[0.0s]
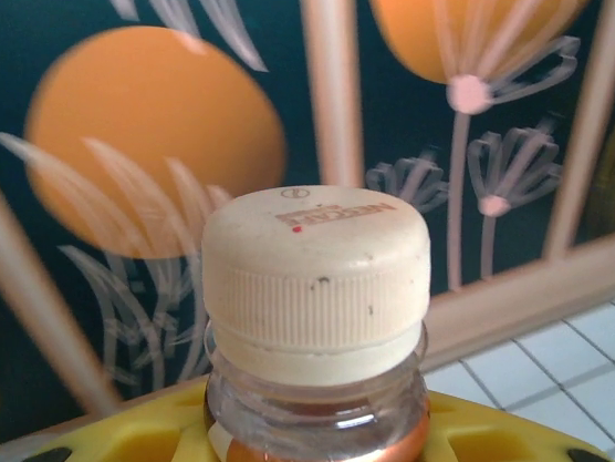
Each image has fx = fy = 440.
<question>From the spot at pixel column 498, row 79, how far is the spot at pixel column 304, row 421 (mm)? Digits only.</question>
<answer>521</answer>
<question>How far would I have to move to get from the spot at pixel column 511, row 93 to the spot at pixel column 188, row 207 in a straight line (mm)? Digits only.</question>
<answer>389</answer>
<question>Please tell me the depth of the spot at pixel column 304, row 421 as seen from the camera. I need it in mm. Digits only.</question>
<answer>64</answer>
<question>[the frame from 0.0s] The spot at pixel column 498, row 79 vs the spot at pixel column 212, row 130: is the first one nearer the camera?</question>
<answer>no</answer>
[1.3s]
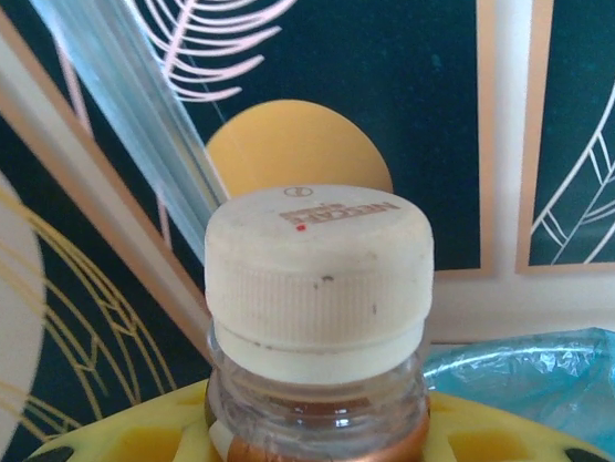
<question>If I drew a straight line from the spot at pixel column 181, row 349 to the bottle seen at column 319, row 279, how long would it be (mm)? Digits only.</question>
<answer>351</answer>
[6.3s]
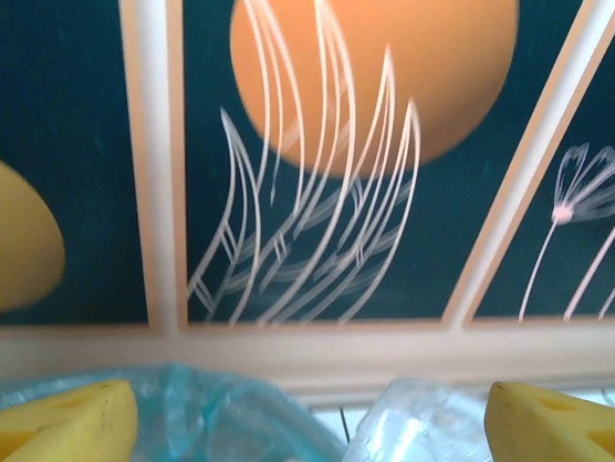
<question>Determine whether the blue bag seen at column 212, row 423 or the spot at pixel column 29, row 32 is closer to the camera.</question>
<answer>blue bag seen at column 212, row 423</answer>
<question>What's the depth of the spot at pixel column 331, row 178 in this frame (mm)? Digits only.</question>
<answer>406</answer>
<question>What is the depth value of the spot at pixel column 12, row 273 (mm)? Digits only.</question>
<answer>407</answer>
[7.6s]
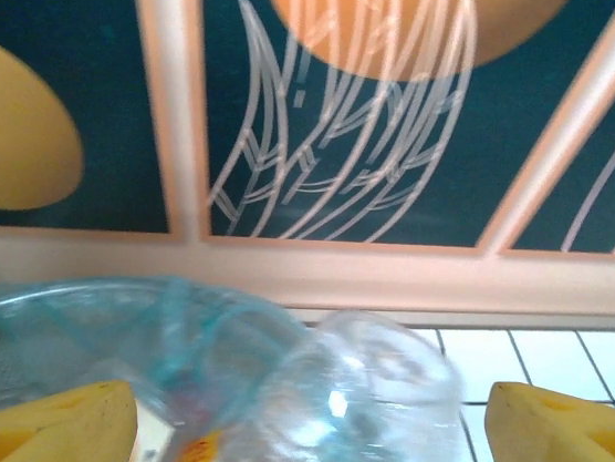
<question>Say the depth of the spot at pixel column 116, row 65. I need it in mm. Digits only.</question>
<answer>336</answer>
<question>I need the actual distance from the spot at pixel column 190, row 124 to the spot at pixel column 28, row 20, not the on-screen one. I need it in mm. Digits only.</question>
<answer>132</answer>
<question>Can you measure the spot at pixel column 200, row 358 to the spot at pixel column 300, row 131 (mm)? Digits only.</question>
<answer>234</answer>
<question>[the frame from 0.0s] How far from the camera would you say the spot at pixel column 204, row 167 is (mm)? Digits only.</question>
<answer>436</answer>
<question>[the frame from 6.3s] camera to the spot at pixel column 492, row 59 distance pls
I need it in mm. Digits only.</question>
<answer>365</answer>
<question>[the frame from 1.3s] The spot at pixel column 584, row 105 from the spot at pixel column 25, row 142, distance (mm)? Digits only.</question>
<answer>353</answer>
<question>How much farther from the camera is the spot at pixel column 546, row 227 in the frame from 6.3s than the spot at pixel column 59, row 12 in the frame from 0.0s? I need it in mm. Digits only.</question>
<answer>149</answer>
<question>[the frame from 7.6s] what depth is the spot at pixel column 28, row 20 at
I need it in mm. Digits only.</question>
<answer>309</answer>
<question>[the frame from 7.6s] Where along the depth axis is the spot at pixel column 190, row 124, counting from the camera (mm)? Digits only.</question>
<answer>377</answer>
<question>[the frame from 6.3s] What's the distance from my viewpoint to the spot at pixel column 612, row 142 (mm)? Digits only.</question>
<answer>433</answer>
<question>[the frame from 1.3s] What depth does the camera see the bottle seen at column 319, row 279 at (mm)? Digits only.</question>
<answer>60</answer>
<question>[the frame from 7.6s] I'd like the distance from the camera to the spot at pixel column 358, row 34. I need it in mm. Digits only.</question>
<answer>331</answer>
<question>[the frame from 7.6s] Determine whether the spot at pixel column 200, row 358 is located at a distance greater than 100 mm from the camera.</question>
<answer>yes</answer>
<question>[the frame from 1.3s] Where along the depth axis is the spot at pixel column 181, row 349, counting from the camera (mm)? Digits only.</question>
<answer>379</answer>
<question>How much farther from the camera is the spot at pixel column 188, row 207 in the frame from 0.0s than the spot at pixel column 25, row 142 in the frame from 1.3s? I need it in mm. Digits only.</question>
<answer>199</answer>
